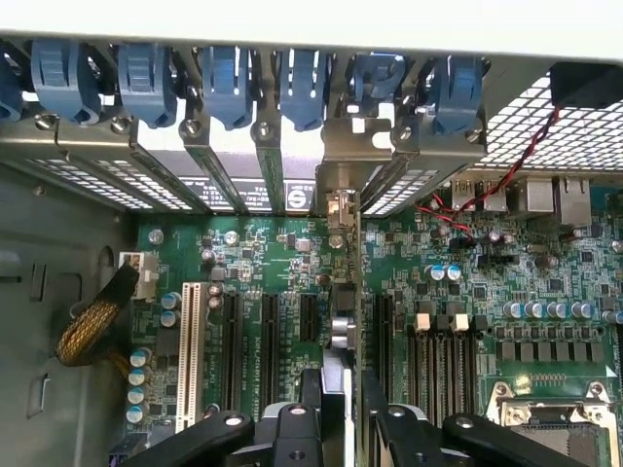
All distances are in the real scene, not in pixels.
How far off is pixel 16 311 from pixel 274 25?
0.130 metres

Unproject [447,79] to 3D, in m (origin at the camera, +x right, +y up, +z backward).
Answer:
(0.035, 0.041, -0.097)

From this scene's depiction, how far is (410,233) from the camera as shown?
0.220 meters

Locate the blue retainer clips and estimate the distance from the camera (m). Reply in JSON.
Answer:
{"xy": [301, 82], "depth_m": 0.095}

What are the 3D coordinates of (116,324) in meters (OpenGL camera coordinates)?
(-0.096, -0.043, -0.188)

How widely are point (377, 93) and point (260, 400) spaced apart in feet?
0.544

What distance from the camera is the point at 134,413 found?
191 mm

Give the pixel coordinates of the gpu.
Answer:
(344,321)

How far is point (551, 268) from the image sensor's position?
0.214 meters

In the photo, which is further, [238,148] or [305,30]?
[238,148]

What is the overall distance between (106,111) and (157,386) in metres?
0.149

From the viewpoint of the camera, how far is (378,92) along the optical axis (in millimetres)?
103

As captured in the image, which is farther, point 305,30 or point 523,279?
point 523,279

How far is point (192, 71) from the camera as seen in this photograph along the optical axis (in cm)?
10.2

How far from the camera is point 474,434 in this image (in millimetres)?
88

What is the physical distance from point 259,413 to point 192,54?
17.5 centimetres

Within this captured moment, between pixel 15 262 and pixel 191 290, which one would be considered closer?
pixel 15 262

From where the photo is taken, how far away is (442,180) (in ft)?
0.452

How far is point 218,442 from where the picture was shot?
0.085 meters
